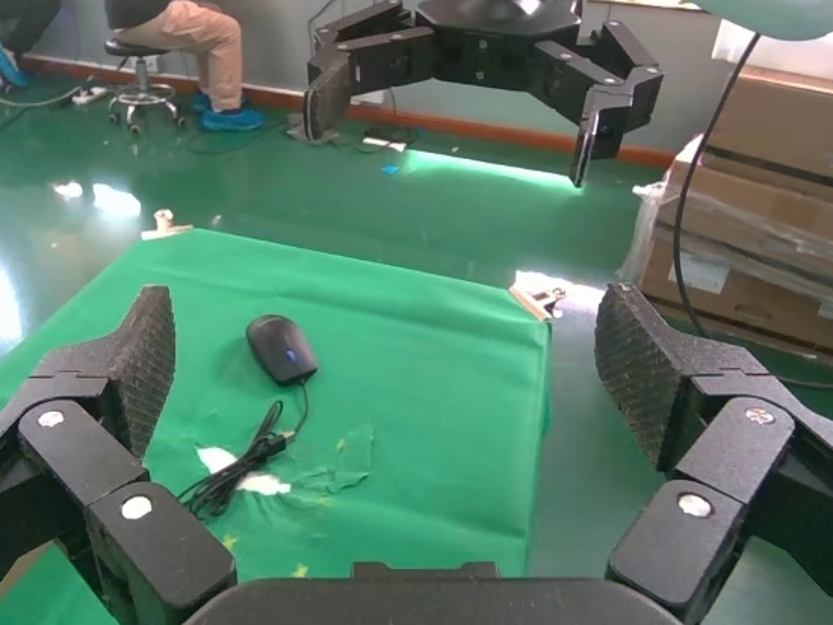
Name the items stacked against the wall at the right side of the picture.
They are brown cardboard boxes.

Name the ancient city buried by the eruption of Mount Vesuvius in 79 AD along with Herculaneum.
Pompeii

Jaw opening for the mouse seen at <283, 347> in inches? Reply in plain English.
The real-world width of the mouse seen at <283, 347> is close to 2.2 in.

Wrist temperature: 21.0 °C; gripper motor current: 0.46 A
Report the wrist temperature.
The wrist temperature is 21.0 °C.

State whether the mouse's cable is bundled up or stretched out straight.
Most of the cable is bundled up.

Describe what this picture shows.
A robot gripper's open fingers frame a table covered with a green cloth holding a black computer mouse, with another gripper, a seated person and cardboard boxes in the background.

